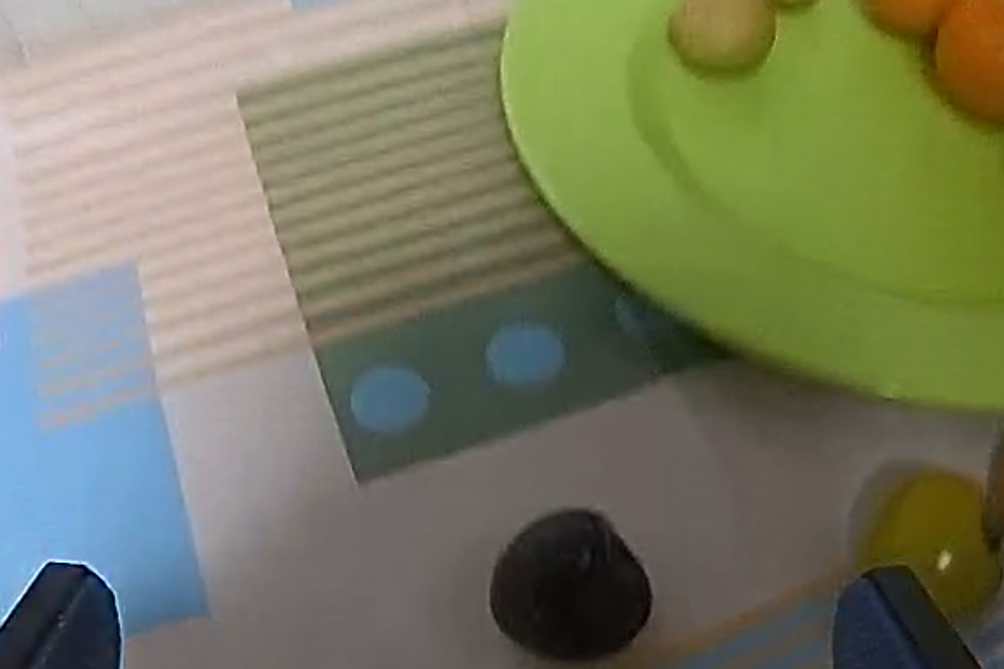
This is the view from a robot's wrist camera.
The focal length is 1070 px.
Input: Which edge should a side-to-side scan start from, right or left, if the dark fruit at (x=570, y=586) is meant to come ahead of the yellow-green fruit at (x=928, y=523)?
Output: Left
Input: In this frame rotated by 180 degrees, is the dark fruit at (x=570, y=586) to the right or left of the yellow-green fruit at (x=928, y=523)?
Output: Right
Input: Which way must the camera pan, left or right, for the green plate at (x=813, y=208) to arrive at the middle of the frame?
Output: Right
